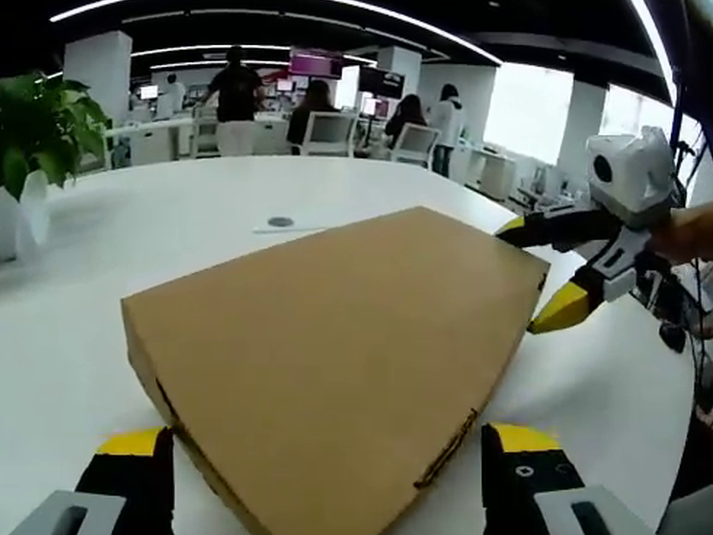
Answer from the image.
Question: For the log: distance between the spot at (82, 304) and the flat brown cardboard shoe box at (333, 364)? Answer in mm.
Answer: 304

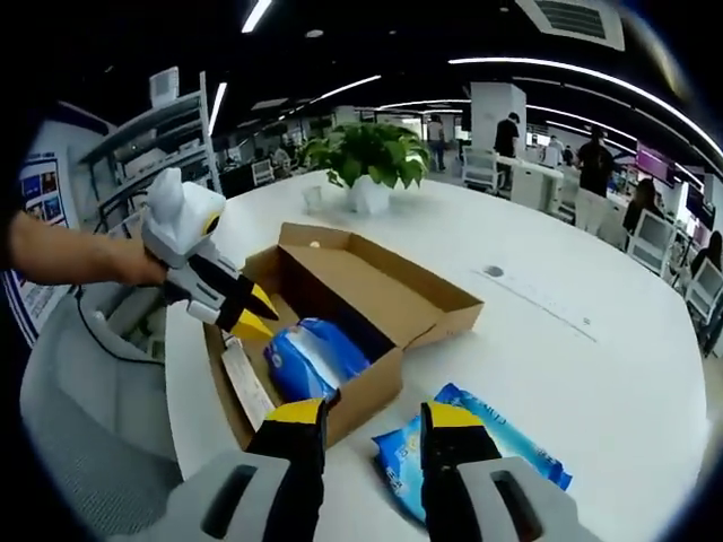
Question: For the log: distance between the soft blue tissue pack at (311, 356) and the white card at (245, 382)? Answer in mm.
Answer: 73

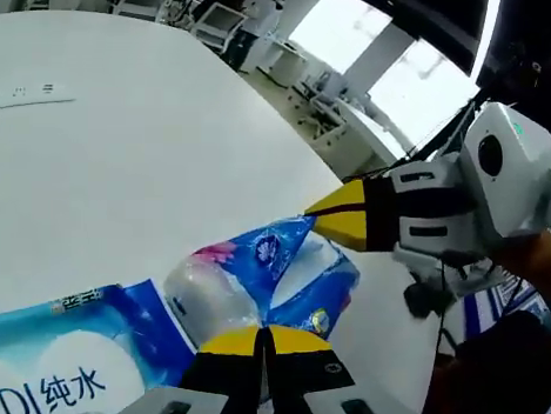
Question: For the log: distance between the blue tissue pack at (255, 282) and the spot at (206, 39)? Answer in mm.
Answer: 2903

